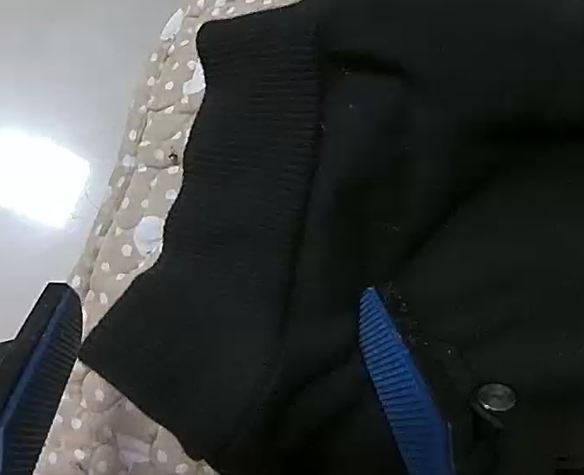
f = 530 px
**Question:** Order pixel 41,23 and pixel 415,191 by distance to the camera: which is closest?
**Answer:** pixel 415,191

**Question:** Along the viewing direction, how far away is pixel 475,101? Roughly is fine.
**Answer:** 12 cm

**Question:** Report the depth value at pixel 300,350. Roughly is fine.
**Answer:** 11 cm

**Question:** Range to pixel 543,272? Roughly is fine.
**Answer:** 12 cm

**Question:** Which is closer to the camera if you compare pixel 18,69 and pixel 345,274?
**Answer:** pixel 345,274

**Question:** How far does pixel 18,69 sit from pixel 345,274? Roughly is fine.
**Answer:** 47 cm

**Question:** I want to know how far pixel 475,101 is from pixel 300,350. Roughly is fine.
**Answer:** 7 cm

